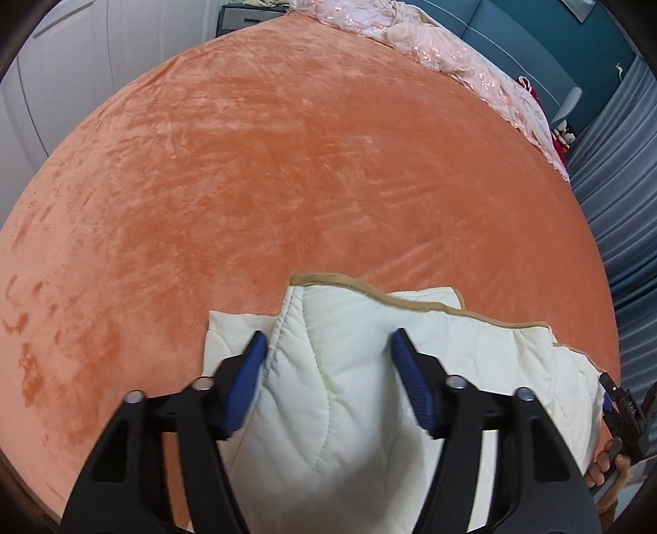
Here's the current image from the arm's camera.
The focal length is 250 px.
Is it the spot at [334, 67] or the spot at [162, 111] that's farther from the camera? Reply in plain English.

Between the spot at [162, 111] and the spot at [334, 67], the one that lies farther from the camera is the spot at [334, 67].

Find the distance between the spot at [321, 334] and the camera. Roughly is fine. Reply in plain English.

From the viewpoint of this photo, the spot at [321, 334] is 14 cm away.

Tell me the distance from the camera to the spot at [359, 154]. Roughly is fine. Reply in plain English.

The spot at [359, 154] lies at roughly 30 cm from the camera.

Camera-to-spot at [175, 213] range? Roughly is fine. Reply in plain English.

The distance between the camera and the spot at [175, 213] comes out to 19 cm.

Tell me the distance between the spot at [359, 154] and the spot at [175, 213]. Roughly is fine. Reply in plain English.

From the spot at [359, 154] to the spot at [175, 213] it is 23 cm.

Report the depth value at the spot at [529, 162]. Roughly is fine. Reply in plain English.

The distance between the lens and the spot at [529, 162] is 64 cm.

